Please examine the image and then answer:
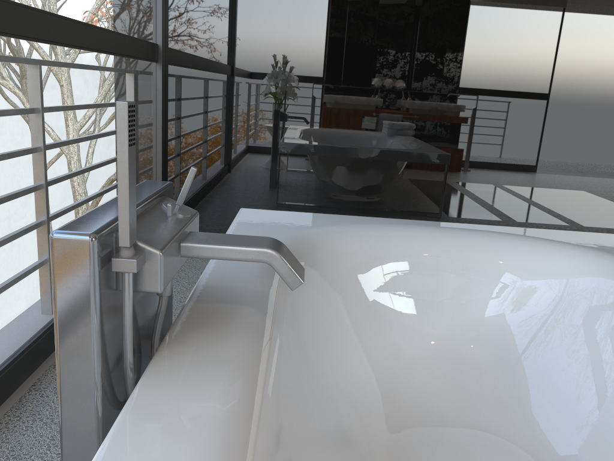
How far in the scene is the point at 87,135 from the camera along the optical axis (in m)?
4.56

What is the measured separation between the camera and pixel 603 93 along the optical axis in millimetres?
2849

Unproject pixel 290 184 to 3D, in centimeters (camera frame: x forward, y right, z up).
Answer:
(298, -9, 23)

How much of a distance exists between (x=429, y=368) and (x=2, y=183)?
207 centimetres

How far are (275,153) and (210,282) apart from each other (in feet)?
6.21

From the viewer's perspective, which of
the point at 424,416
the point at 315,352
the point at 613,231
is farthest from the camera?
the point at 613,231

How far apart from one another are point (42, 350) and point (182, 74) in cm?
167

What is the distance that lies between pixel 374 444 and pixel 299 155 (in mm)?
1855

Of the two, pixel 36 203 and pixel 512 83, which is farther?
pixel 36 203

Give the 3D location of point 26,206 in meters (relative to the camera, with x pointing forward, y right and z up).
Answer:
(2.53, -1.33, 0.09)

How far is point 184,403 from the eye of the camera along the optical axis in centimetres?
69

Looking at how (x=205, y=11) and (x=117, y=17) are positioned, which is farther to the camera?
(x=117, y=17)

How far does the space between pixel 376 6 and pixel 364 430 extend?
2162mm

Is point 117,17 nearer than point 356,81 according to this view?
No

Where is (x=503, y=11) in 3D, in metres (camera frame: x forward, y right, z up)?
(2.75, 1.02, 1.10)

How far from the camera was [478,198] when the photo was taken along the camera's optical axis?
9.83ft

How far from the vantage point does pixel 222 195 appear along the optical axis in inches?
118

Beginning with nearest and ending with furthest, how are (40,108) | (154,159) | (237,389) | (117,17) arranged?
1. (237,389)
2. (40,108)
3. (117,17)
4. (154,159)

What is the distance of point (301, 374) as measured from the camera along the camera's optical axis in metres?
1.12

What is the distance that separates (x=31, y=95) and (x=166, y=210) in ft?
12.1

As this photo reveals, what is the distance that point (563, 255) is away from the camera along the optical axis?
161 cm

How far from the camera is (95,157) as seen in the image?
3.28 metres

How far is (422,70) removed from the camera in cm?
283
